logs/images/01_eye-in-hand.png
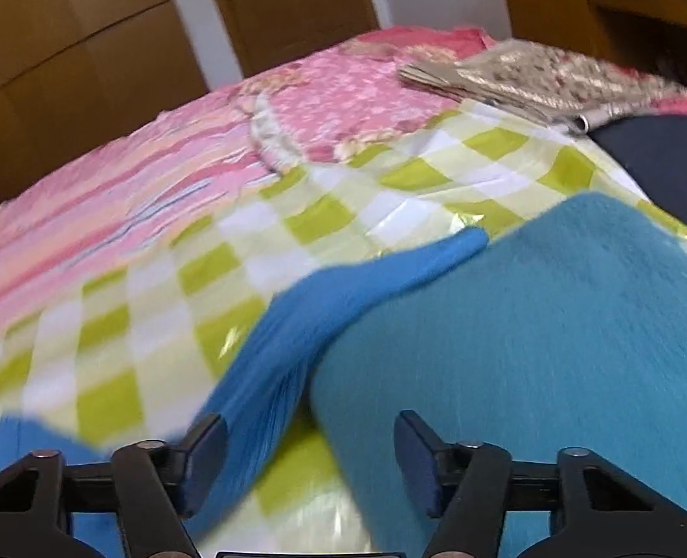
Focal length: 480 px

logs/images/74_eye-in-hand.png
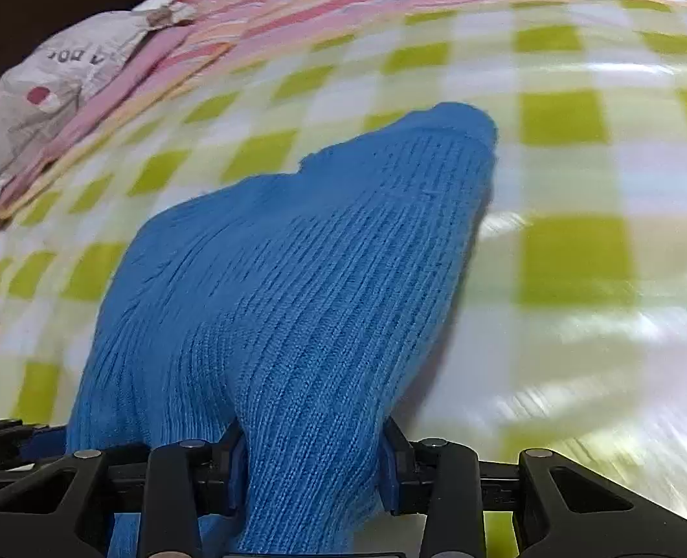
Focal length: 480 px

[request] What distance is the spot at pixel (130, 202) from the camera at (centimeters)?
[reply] ~40.0 cm.
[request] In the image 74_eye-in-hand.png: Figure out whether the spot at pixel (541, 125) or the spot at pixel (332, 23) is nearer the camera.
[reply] The spot at pixel (541, 125).
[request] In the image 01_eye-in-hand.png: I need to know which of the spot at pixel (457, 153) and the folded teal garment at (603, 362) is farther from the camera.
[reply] The spot at pixel (457, 153).
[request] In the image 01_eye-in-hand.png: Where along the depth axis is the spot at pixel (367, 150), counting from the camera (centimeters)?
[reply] ~54.2 cm.
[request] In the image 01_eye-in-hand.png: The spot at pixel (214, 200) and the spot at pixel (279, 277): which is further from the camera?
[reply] The spot at pixel (214, 200).
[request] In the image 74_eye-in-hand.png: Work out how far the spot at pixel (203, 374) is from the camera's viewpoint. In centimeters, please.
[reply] ~14.3 cm.
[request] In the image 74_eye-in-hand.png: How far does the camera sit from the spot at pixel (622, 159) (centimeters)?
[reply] ~23.2 cm.
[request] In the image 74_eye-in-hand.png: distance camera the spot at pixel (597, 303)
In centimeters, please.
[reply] ~18.7 cm.
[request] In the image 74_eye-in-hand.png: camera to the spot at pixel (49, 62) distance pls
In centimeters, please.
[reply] ~69.1 cm.
